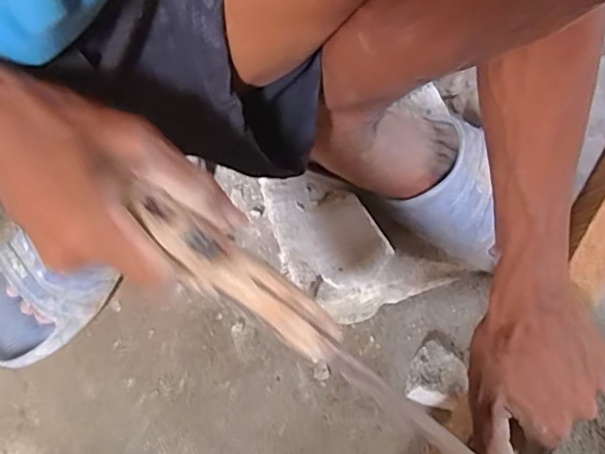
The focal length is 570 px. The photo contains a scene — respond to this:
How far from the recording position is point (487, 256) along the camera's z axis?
1.523 feet

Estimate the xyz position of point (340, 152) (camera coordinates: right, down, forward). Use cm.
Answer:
(3.1, -5.9, 44.9)

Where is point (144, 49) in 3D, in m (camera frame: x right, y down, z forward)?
(-0.088, -0.100, 0.327)

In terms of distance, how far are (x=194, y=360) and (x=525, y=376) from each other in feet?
1.039

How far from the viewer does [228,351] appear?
55.9cm

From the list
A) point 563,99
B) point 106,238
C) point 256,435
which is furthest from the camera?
point 256,435

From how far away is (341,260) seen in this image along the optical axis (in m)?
0.458

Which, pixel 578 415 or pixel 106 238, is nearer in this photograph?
pixel 106 238

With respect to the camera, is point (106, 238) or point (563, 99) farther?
point (563, 99)

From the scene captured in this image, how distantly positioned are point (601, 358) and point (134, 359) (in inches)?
16.15

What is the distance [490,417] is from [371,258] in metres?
0.150

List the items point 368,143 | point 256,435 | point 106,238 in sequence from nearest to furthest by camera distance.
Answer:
point 106,238, point 368,143, point 256,435

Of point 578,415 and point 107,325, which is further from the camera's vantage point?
point 107,325

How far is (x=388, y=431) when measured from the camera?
0.507m

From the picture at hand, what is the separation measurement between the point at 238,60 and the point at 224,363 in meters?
0.342

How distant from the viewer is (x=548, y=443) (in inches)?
14.57

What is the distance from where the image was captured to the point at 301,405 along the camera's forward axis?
1.727ft

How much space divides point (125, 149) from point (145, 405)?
34.1cm

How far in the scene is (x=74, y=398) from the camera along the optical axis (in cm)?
54.6

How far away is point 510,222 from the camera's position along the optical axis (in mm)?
347

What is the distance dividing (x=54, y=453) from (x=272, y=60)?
42.0 centimetres

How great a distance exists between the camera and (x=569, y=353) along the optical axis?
370 millimetres

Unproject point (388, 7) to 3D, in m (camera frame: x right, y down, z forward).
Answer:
(0.032, -0.082, 0.210)
